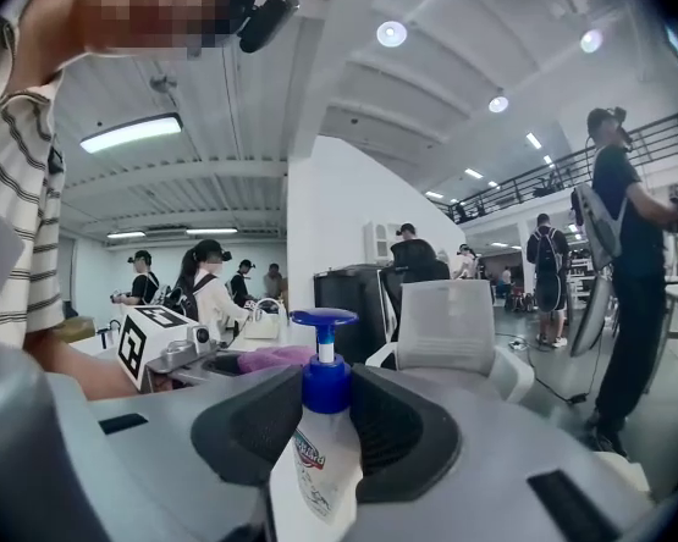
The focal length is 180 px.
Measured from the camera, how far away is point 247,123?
1478 mm

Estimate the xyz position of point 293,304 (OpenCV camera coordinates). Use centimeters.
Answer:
(-43.8, 32.8, 174.6)

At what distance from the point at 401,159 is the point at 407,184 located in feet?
12.098

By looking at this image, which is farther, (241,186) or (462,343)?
(241,186)

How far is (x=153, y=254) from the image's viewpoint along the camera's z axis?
3.254 m

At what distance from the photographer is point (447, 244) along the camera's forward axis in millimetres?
3638

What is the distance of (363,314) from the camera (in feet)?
4.790

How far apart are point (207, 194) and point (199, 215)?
0.843 metres

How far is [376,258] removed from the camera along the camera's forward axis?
9.131ft

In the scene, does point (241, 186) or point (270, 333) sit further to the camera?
point (241, 186)

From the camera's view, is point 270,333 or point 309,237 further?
point 309,237

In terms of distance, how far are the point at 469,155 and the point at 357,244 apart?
5.474 m

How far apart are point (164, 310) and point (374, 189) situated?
3405 millimetres

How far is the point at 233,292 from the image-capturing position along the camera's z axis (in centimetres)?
270.2

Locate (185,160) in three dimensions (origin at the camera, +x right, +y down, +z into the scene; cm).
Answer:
(-197.0, -146.3, 174.6)

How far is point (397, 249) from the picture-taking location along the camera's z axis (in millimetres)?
1135

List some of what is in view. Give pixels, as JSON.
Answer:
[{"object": "dispenser", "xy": [314, 469]}]

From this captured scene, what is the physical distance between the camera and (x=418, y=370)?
2.708 feet
